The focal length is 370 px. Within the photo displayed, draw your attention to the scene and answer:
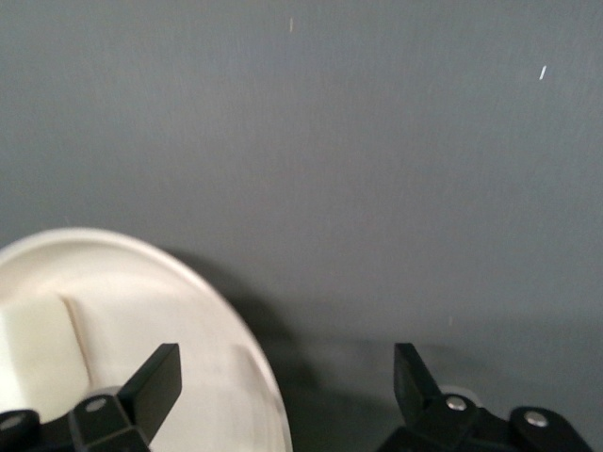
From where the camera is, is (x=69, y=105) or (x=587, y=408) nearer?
(x=587, y=408)

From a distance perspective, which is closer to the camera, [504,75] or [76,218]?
[504,75]

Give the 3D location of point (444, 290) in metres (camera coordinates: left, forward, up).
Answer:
(-0.061, 0.158, -0.027)

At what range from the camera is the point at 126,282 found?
0.177 m

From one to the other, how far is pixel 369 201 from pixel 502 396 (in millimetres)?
102

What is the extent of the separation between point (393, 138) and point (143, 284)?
0.135 metres

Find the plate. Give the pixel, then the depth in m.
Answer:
(160, 300), 0.173 m

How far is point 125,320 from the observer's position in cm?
17.9

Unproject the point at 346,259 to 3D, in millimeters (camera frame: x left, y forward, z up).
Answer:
(-19, 166, -15)

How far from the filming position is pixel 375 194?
16.2 cm

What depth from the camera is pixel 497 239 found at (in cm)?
15.3

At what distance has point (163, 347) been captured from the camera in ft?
0.478

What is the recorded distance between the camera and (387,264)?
0.163 m

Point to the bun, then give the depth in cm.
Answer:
(33, 362), 16.3 cm

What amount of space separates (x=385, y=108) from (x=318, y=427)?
0.150 metres

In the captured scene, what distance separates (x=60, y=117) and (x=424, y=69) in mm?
186

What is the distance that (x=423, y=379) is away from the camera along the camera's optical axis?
0.119 metres

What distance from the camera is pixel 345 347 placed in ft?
0.551

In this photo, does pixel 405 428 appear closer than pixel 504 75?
Yes
